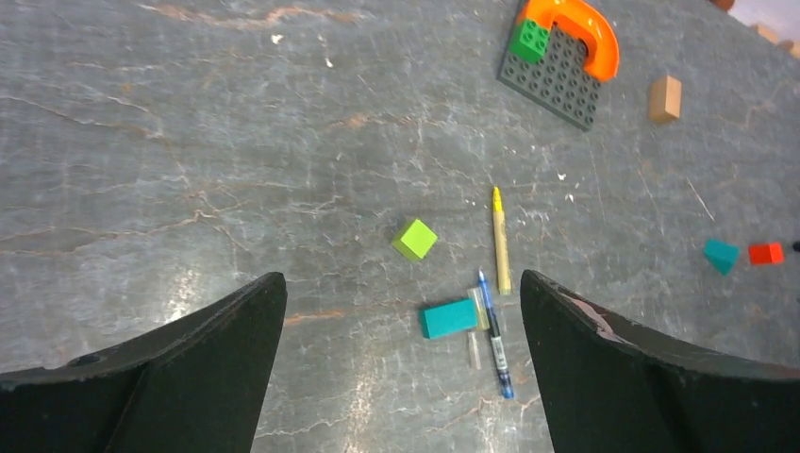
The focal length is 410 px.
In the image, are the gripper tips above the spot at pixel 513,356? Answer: Yes.
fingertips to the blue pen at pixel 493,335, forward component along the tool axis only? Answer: About 8 cm.
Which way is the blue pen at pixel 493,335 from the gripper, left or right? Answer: That's right.
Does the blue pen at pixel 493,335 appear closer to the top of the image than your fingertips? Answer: No.
